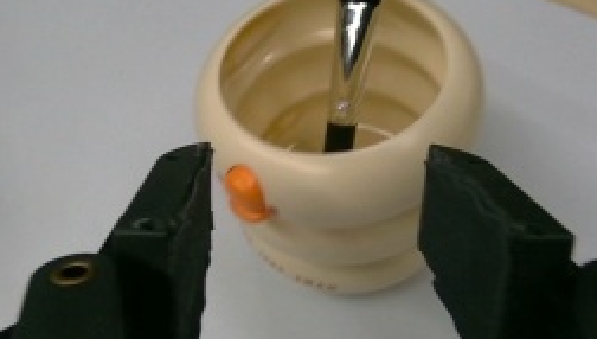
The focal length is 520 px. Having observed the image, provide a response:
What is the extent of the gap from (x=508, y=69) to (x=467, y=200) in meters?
0.227

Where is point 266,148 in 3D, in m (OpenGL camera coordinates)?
(-0.010, 0.007, -0.161)

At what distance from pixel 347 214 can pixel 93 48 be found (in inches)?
10.16

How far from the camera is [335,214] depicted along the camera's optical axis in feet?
0.533

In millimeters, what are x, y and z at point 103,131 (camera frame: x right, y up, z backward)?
(-117, 23, -301)

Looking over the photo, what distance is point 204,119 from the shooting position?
0.175 meters

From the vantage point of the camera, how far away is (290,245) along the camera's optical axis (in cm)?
18.8

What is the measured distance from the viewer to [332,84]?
0.199 metres

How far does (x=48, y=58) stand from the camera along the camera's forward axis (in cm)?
34.5

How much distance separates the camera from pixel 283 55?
8.71 inches

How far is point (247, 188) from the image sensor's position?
6.34 inches

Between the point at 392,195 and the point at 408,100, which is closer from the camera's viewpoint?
the point at 392,195

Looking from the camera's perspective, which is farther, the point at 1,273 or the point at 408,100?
the point at 1,273

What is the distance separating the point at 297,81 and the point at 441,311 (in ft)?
0.382

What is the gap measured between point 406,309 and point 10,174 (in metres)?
0.236

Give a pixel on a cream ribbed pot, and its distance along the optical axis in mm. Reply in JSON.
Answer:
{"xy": [342, 169], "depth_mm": 156}

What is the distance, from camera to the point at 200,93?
0.594 feet

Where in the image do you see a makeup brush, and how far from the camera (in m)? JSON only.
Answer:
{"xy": [354, 13], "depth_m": 0.185}

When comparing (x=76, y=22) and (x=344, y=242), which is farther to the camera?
(x=76, y=22)
